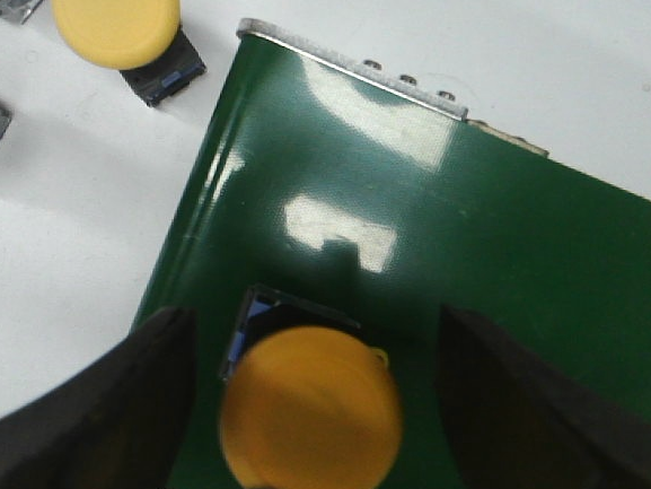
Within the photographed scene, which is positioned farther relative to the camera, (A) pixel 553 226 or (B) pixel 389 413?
(A) pixel 553 226

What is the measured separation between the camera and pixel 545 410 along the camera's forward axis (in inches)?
3.25

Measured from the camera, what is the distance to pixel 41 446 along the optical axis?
0.068 metres

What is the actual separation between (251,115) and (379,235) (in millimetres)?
58

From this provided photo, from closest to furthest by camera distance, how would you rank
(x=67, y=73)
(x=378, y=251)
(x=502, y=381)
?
(x=502, y=381)
(x=378, y=251)
(x=67, y=73)

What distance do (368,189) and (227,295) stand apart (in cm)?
5.9

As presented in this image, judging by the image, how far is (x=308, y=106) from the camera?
0.590 ft

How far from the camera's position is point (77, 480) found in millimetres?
73

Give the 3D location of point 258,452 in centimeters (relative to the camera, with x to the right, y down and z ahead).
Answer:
(-1.3, 3.9, 10.8)

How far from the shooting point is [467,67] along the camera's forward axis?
0.256m

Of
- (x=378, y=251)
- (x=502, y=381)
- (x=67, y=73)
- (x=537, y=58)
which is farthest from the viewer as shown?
(x=537, y=58)

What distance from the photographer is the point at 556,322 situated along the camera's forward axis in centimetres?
19.7

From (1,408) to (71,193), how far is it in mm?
100

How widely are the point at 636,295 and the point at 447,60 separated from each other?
129 millimetres

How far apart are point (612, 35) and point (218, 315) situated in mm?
225

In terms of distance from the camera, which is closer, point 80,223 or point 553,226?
point 553,226

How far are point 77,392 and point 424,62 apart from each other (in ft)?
0.713

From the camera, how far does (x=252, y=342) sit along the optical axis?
0.467 feet

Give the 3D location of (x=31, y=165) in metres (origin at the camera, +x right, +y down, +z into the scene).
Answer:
(-0.128, -0.034, 0.239)

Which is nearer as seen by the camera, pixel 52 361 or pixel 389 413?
pixel 389 413

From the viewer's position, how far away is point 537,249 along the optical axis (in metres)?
0.193

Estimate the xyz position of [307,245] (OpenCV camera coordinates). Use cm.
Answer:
(-0.6, 0.0, 18.5)

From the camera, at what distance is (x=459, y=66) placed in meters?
0.256
